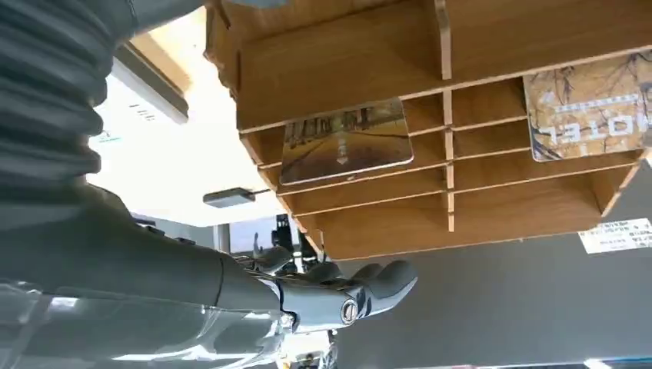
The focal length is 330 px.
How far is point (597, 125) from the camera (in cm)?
14.5
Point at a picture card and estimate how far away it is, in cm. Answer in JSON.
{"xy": [344, 140], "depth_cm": 14.0}
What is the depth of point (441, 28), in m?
0.123
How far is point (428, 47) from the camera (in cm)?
14.7
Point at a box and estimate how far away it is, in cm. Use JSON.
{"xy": [477, 208], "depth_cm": 24.1}
